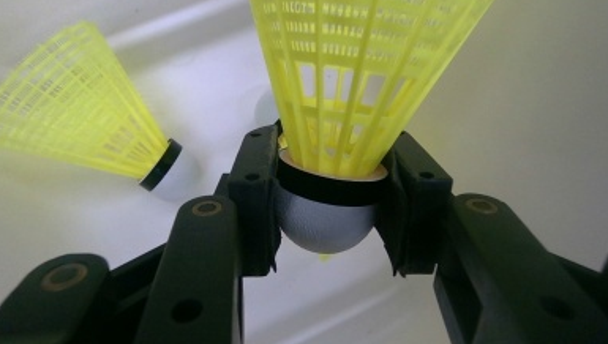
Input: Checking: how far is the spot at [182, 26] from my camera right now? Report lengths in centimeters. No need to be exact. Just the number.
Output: 18
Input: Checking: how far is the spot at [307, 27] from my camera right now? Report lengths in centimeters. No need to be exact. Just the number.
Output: 7
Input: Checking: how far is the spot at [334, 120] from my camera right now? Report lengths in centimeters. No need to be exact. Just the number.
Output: 9
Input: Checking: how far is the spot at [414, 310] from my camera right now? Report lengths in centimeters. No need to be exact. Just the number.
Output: 21
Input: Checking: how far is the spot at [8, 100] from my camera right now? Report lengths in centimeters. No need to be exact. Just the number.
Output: 12
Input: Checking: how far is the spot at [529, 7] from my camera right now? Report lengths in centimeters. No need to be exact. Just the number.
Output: 21
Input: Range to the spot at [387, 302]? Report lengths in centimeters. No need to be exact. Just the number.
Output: 20
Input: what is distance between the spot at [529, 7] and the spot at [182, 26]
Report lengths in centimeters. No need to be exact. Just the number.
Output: 21
